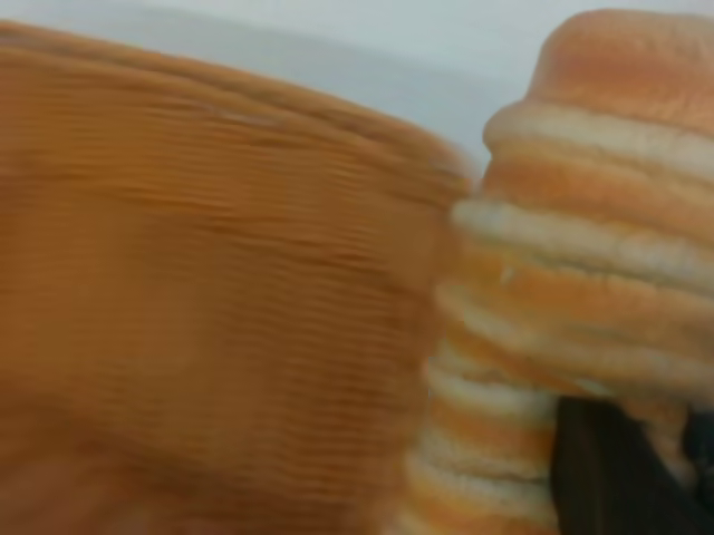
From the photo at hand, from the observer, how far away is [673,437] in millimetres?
113

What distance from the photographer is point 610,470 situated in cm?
9.6

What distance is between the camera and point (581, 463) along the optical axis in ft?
0.335

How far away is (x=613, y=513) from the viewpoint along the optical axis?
0.087m

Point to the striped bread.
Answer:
[581,256]

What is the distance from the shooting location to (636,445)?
103mm
